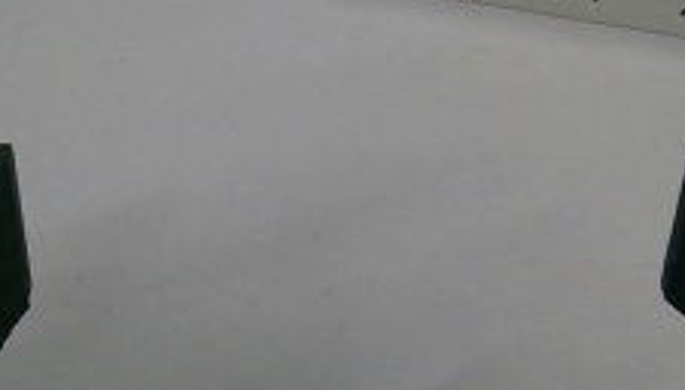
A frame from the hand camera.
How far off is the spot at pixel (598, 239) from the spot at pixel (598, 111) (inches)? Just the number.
2
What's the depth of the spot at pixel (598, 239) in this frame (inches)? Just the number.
7
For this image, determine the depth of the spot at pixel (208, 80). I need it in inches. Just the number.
7
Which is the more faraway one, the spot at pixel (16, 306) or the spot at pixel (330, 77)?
spot at pixel (330, 77)
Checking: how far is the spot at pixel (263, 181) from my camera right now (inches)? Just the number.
6
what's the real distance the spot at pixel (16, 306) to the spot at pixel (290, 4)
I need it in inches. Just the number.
5
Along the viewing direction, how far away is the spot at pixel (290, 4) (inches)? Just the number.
8
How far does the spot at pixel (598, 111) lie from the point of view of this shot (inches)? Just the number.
8
